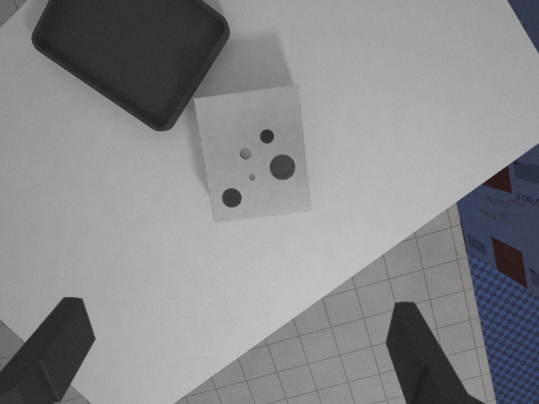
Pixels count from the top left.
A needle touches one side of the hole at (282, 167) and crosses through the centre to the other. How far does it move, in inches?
1
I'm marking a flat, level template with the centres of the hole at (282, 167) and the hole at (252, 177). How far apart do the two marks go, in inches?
1
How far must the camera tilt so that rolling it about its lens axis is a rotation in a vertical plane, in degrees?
77
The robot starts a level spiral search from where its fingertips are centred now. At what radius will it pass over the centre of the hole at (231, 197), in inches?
1
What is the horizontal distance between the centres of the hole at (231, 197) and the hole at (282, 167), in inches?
2
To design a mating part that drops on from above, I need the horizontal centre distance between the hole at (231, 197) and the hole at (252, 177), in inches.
1
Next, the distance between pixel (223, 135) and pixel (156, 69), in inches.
4
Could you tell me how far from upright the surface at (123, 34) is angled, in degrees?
90
